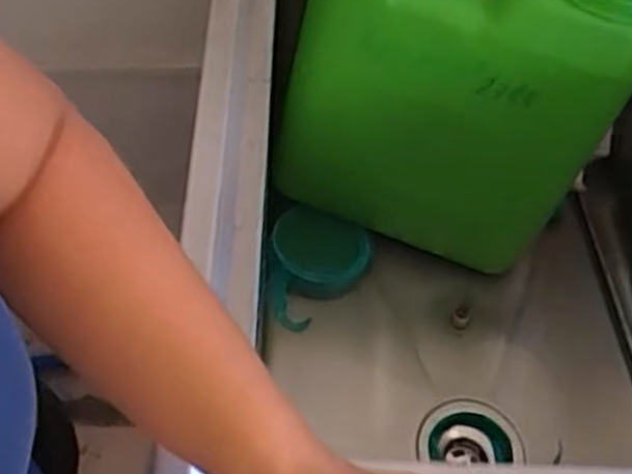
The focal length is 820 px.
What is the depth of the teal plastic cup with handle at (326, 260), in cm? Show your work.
Edges: (298, 204), (298, 332)
True size ≈ 15.6 cm
Apparent size = 332 - 204 = 128 px
Depth = focal length · true size / apparent size = 820 · 15.6 / 128 = 99.9 cm
